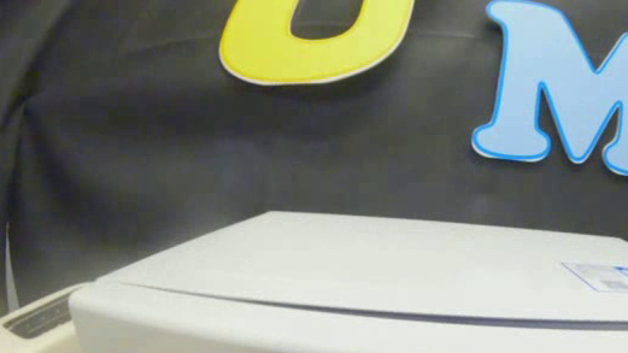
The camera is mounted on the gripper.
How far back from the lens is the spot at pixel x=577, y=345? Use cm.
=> 10.3 cm
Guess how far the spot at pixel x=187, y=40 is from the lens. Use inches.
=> 24.3 in
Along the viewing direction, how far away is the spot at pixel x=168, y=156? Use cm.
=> 59.5 cm
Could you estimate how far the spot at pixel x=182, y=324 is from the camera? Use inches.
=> 5.7 in
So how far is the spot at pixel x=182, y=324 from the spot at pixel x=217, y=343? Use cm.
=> 1.9 cm
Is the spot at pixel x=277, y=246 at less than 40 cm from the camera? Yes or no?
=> yes
